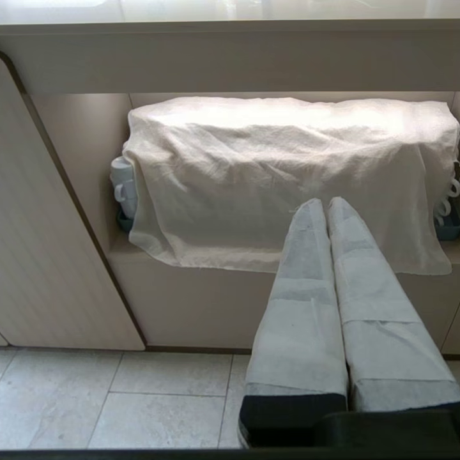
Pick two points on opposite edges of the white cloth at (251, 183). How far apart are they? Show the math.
Physical span ≈ 67.6 cm
Opposite edges: (136, 182), (448, 187)
Span in the image = sqrt((448 - 136)^2 + (187 - 182)^2) = 312 px
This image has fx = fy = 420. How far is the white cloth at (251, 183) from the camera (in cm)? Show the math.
Distance from the camera = focal length * physical span / span in the image = 420 * 67.6 / 312 = 91.0 cm
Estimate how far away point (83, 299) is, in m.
1.038
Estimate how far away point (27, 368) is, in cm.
120.2
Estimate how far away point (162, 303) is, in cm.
105.3
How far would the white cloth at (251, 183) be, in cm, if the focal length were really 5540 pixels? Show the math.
Distance from the camera = focal length * physical span / span in the image = 5540 * 67.6 / 312 = 1200.3 cm
